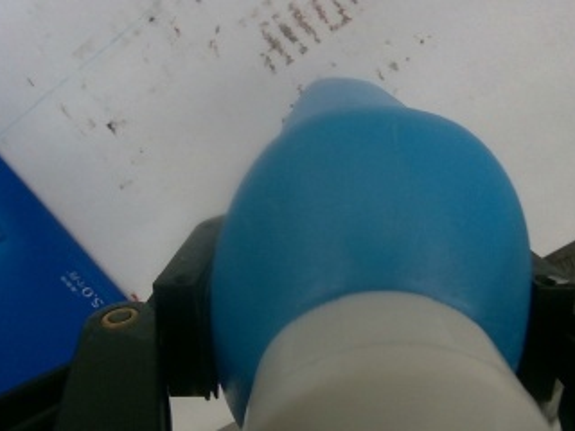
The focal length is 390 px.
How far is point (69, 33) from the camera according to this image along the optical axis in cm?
25.7

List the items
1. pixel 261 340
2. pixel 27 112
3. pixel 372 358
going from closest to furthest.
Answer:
pixel 372 358 < pixel 261 340 < pixel 27 112

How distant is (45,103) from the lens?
271 mm

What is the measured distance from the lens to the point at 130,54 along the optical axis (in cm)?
25.9

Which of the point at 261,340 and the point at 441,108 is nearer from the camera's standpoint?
the point at 261,340

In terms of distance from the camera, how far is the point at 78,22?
25.4cm

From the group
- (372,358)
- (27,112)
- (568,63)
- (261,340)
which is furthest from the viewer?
(27,112)

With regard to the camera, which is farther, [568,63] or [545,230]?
[545,230]

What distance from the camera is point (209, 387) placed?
81 mm

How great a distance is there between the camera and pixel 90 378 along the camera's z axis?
5.8cm

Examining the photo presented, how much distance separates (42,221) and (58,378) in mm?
253

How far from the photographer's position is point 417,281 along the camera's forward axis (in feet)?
0.216

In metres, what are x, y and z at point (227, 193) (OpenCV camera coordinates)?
(-0.043, -0.016, 0.286)

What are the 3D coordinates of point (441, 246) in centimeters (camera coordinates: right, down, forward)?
(2.7, 0.6, 6.8)

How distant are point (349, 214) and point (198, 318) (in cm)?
3.6

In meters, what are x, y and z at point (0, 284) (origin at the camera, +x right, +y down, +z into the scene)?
(-0.167, 0.040, 0.233)

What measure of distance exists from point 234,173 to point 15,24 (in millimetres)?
167

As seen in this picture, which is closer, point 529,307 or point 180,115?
point 529,307

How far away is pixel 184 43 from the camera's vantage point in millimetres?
255

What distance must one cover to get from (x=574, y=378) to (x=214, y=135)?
24.4cm

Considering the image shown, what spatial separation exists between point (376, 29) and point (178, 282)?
0.748 ft

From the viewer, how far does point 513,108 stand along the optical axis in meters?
0.256

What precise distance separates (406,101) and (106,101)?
0.203 metres
